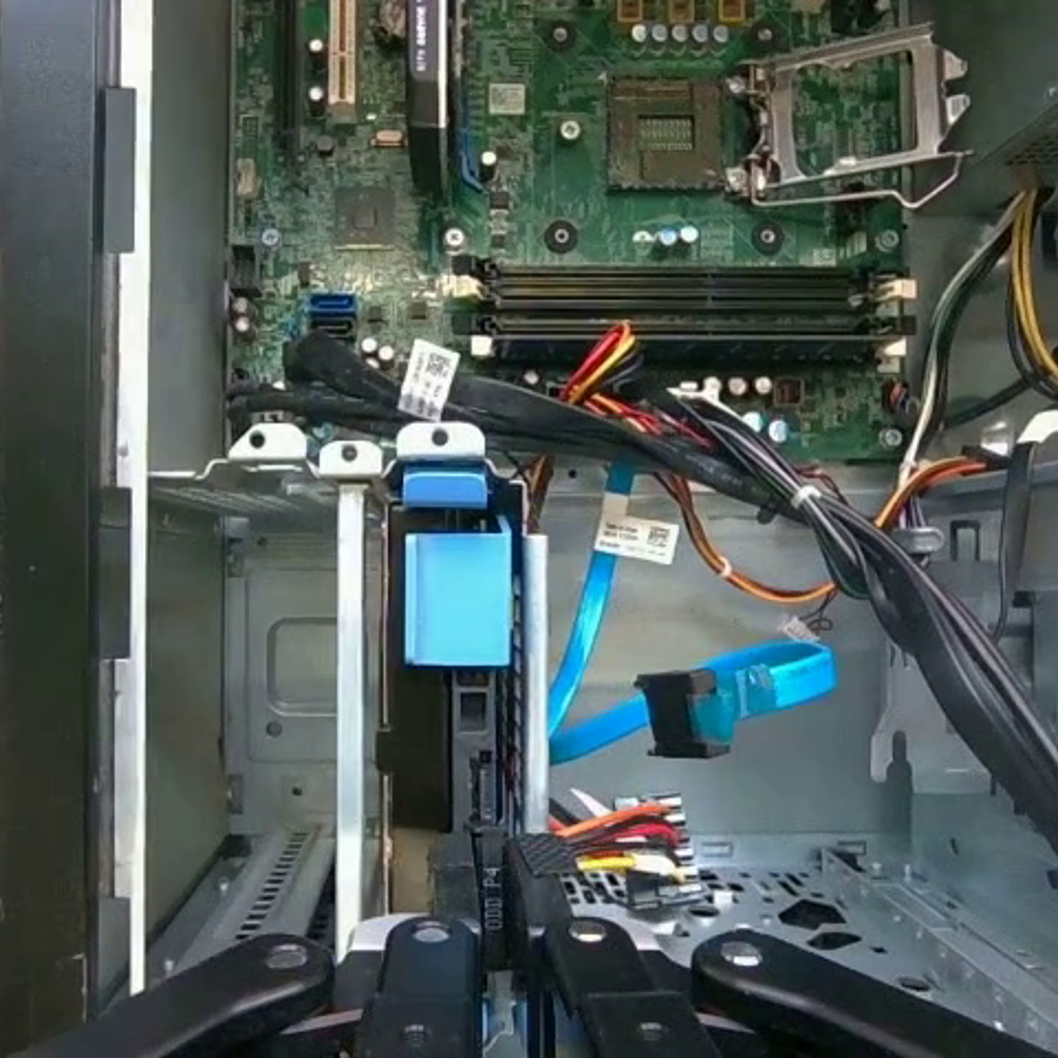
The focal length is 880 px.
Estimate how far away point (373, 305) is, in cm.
31.3
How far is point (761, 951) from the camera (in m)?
0.110
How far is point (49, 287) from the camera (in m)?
0.157
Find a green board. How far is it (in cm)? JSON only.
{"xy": [543, 82], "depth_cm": 31.8}
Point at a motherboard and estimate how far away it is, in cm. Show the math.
Location: (494, 181)
Edges: (232, 230), (902, 230)
Span in pixels = 902 - 232 = 670 px
Physical span ≈ 24.3 cm
Depth = focal length · physical span / span in pixels = 880 · 24.3 / 670 = 31.9 cm
